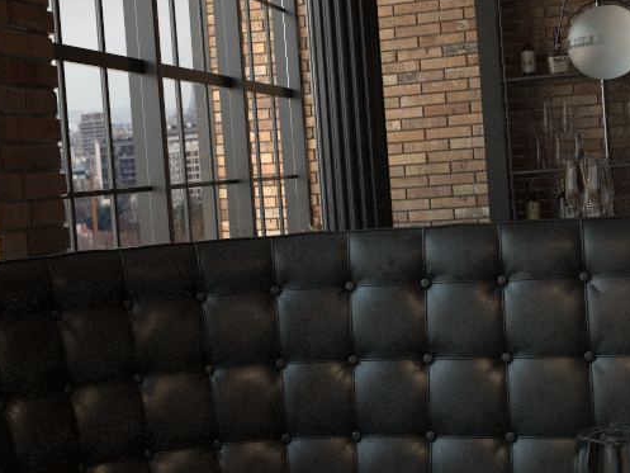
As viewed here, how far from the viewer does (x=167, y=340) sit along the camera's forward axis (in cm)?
262

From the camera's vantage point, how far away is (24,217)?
11.2 feet

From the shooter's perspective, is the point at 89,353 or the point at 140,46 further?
the point at 140,46

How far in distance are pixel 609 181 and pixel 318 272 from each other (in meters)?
2.95

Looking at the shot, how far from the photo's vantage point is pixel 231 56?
6.06 m

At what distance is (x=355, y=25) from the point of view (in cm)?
310

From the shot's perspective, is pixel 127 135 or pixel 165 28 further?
pixel 165 28

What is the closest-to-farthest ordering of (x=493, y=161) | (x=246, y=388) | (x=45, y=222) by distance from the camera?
(x=246, y=388) < (x=45, y=222) < (x=493, y=161)

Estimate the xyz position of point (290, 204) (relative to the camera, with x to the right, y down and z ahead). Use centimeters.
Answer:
(-15, -20, 715)

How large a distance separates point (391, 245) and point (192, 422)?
62 centimetres

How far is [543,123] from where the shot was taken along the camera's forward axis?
7.06 meters

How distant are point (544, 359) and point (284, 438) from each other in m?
0.62

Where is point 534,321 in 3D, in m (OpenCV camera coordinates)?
(0.48, 0.19, 2.56)

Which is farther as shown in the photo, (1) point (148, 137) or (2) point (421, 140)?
(2) point (421, 140)

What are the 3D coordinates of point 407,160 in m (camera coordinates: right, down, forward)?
(0.58, -0.48, 7.13)

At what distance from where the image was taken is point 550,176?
7.34m

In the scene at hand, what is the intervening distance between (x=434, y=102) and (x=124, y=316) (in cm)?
473

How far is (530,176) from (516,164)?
119 mm

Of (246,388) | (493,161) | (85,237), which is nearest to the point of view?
(246,388)

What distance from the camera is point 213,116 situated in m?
5.80

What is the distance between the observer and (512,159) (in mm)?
7376

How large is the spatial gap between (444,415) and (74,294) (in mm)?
882

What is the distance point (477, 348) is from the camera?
2.59 m
